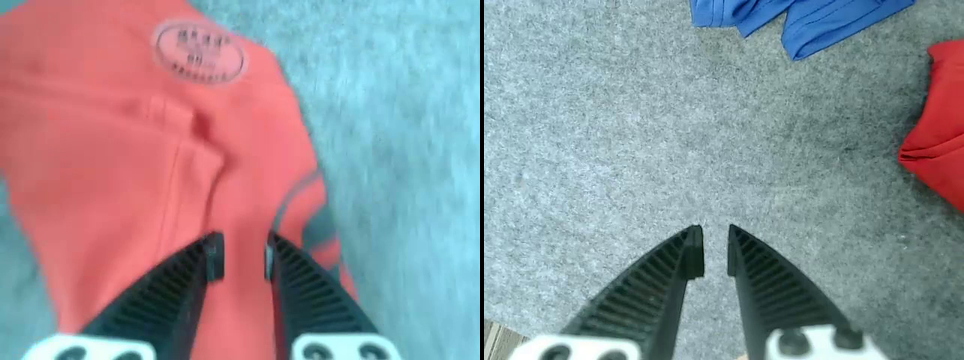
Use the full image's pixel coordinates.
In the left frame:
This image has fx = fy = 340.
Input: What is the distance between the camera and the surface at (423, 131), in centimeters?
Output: approximately 18.0 centimeters
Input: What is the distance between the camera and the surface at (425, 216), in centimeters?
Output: approximately 18.8 centimeters
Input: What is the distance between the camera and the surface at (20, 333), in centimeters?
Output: approximately 16.1 centimeters
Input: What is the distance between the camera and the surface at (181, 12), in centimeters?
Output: approximately 15.4 centimeters
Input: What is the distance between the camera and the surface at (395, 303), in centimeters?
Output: approximately 19.2 centimeters
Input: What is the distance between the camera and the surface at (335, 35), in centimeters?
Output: approximately 16.6 centimeters
